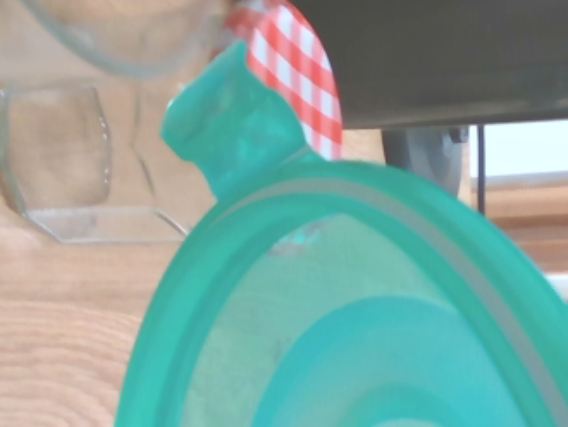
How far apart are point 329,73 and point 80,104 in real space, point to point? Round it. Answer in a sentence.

Taking depth into account, point 329,73 and point 80,104 are 9 cm apart.

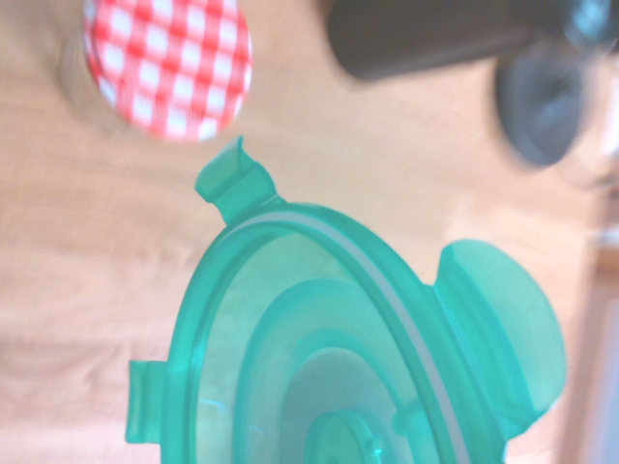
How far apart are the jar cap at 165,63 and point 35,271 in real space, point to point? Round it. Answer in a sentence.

Taking depth into account, the jar cap at 165,63 and point 35,271 are 15 cm apart.

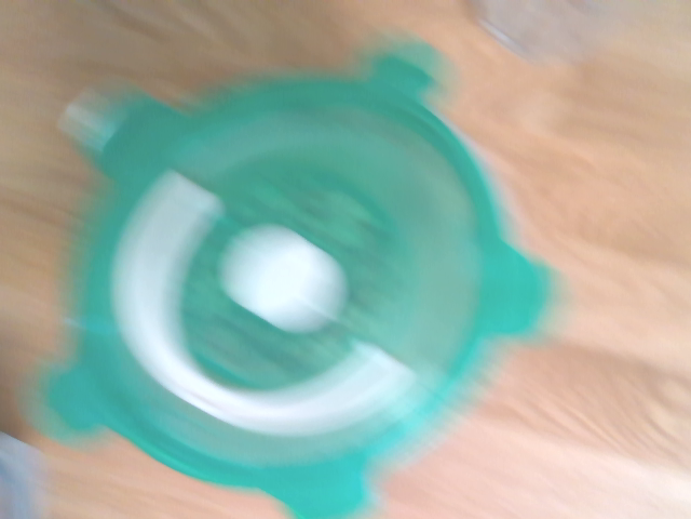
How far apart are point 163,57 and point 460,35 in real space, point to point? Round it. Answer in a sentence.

Taking depth into account, point 163,57 and point 460,35 are 15 cm apart.

